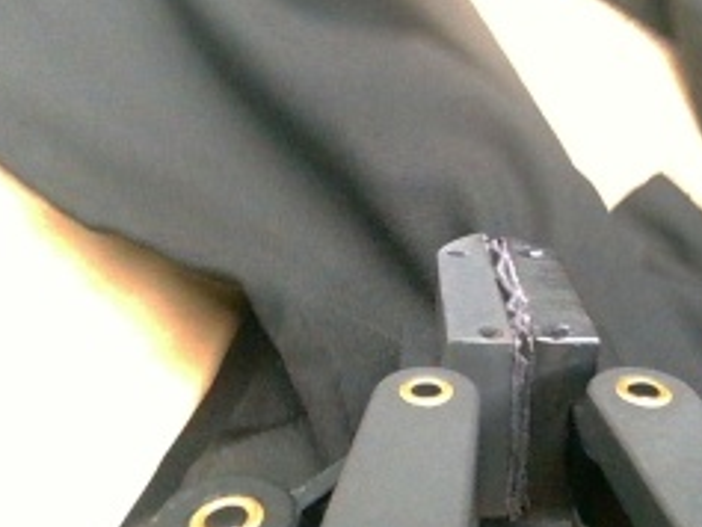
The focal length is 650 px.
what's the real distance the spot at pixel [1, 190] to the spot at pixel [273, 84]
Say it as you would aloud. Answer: Eight centimetres.
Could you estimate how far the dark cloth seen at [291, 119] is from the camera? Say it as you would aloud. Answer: Nineteen centimetres.
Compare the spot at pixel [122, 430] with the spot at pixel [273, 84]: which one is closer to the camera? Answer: The spot at pixel [122, 430].
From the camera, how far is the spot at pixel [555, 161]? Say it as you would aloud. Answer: Twenty-one centimetres.
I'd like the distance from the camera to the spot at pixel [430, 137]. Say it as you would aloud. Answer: Twenty centimetres.
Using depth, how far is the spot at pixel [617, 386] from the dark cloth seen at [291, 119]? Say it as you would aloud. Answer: Fourteen centimetres.
